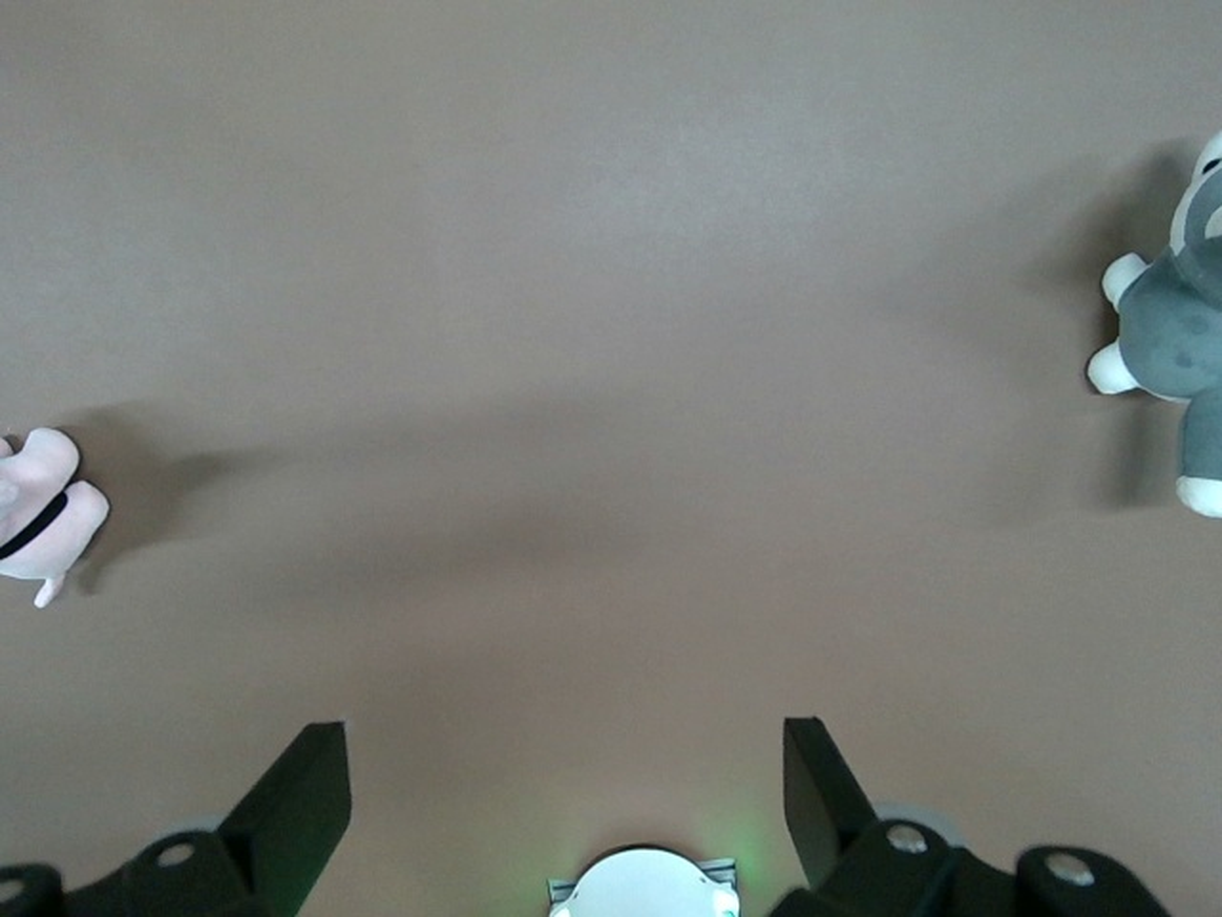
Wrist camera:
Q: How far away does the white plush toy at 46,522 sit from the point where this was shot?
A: It's 58.1 cm away.
